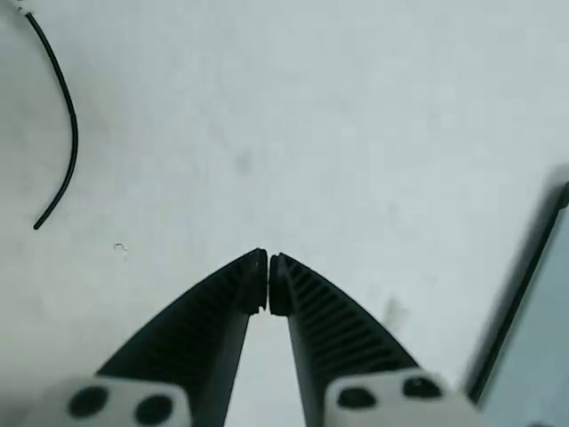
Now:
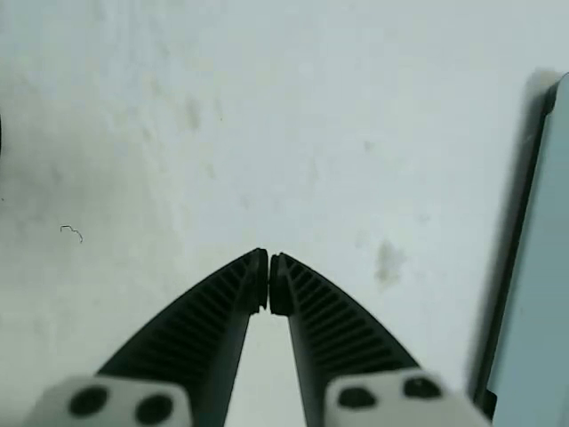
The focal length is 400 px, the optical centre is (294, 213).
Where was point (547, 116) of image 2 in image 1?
[560, 209]
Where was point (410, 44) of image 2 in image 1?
[448, 124]
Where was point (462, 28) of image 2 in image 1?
[499, 115]
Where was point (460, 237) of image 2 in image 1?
[462, 302]
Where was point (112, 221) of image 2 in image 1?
[158, 245]
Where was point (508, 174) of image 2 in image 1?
[515, 252]
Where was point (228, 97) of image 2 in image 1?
[276, 150]
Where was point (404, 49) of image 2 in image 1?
[442, 127]
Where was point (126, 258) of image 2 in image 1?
[165, 278]
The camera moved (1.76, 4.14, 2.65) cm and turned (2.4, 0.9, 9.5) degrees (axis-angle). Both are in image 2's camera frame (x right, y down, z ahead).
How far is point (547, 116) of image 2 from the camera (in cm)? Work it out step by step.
Match in image 1: (560, 209)
Lens distortion: small
Corrected for the turn = (560, 209) rotated by (-2.4, -0.9, -9.5) degrees = (548, 183)
Parallax in y = 183 − 116 = 67 px
Pixels from centre = 183 − 213 = -30 px
Depth = (focal length × move down − pixels from centre × move ahead) / parallax = (400 × 4.14 − (-30) × 2.65) / 67 = (1656 − (-79.5)) / 67 = 1735.5 / 67 = 25.9 cm
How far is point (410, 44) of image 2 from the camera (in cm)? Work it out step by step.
Match in image 1: (448, 124)
Lens distortion: small
Corrected for the turn = (448, 124) rotated by (-2.4, -0.9, -9.5) degrees = (424, 119)
Parallax in y = 119 − 44 = 75 px
Pixels from centre = 119 − 213 = -94 px
Depth = (focal length × move down − pixels from centre × move ahead) / parallax = (400 × 4.14 − (-94) × 2.65) / 75 = (1656 − (-249.1)) / 75 = 1905.1 / 75 = 25.4 cm
